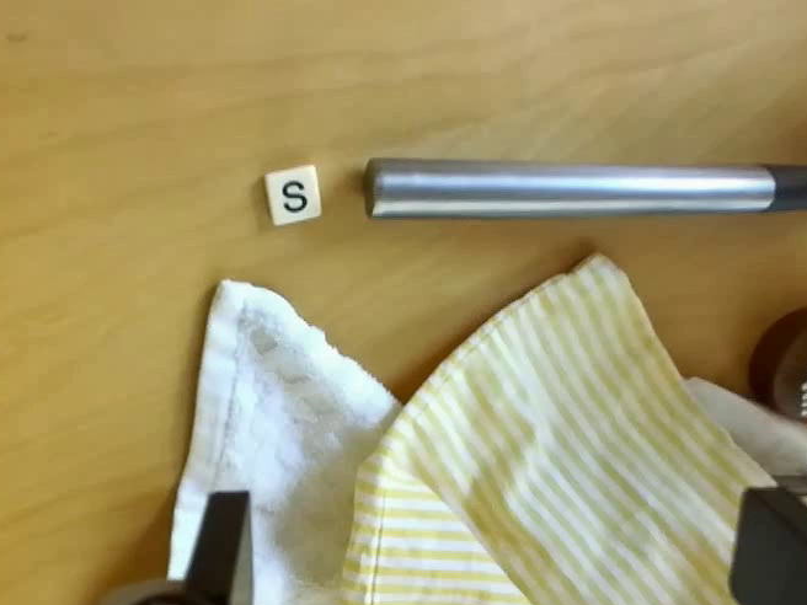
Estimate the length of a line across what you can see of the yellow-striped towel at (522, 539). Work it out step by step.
Actual size ≈ 18.4 cm
Opposite edges: (343, 581), (770, 482)
Apparent size = √((770 - 343)² + (581 - 482)²) = 438 px
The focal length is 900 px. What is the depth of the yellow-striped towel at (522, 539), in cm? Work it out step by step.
Distance = focal length × actual size / apparent size = 900 × 18.4 / 438 = 37.8 cm
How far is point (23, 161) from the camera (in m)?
0.30
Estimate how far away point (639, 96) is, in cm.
34.2
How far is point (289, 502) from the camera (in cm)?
37.9
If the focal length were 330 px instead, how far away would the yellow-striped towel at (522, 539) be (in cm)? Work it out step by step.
Distance = focal length × actual size / apparent size = 330 × 18.4 / 438 = 13.9 cm
